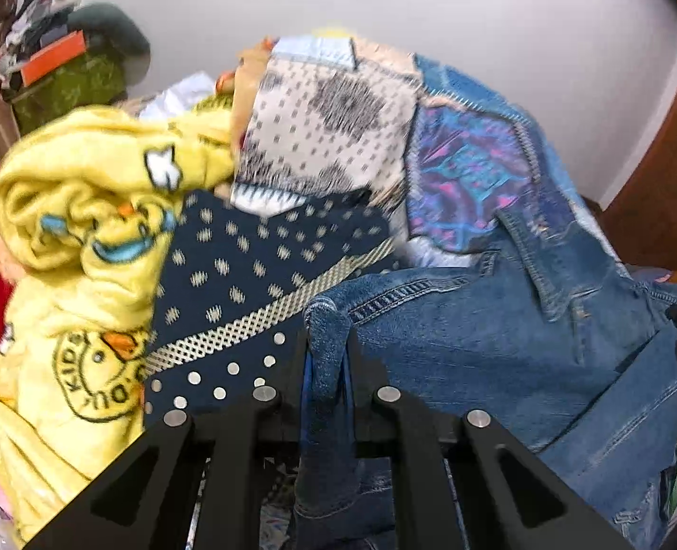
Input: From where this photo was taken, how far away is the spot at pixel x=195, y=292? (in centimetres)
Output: 18 centimeters
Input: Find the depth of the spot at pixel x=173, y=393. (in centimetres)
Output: 15 centimeters
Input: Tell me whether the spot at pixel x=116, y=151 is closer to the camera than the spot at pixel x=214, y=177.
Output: yes
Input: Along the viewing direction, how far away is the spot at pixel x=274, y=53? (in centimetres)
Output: 31 centimeters
